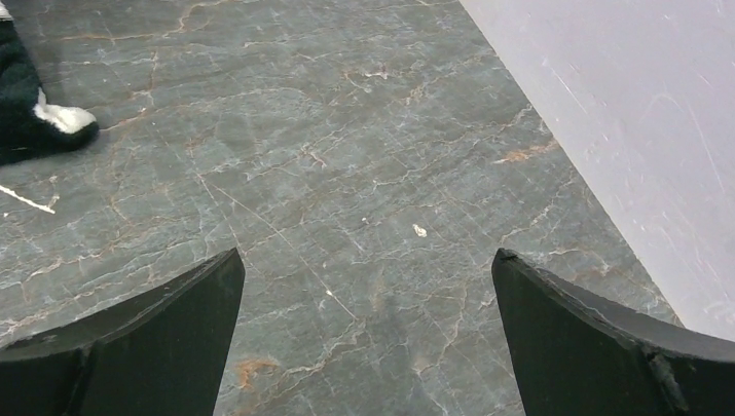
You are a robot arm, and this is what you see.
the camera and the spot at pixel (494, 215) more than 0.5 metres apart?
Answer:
no
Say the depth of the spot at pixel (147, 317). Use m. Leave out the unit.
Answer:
0.090
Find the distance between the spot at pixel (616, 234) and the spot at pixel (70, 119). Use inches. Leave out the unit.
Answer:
13.7
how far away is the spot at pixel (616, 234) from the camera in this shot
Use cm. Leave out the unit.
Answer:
30.6
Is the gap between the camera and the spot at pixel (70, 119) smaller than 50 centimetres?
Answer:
yes
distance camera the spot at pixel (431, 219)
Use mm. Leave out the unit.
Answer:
279
